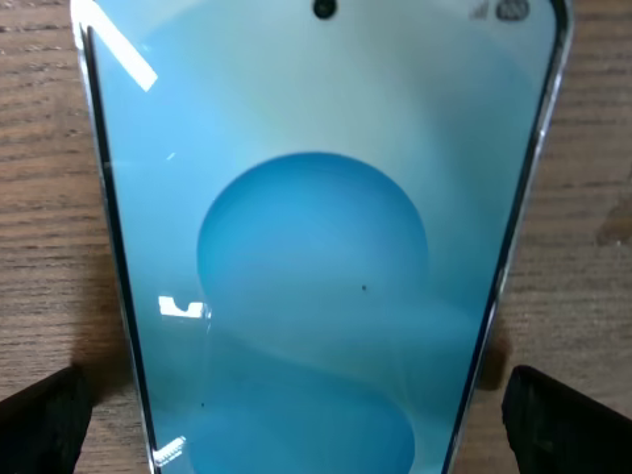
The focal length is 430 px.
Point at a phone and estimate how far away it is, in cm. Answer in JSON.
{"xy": [320, 127], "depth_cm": 7.0}
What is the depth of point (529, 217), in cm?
8.2
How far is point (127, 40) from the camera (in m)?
0.065
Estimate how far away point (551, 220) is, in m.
0.083
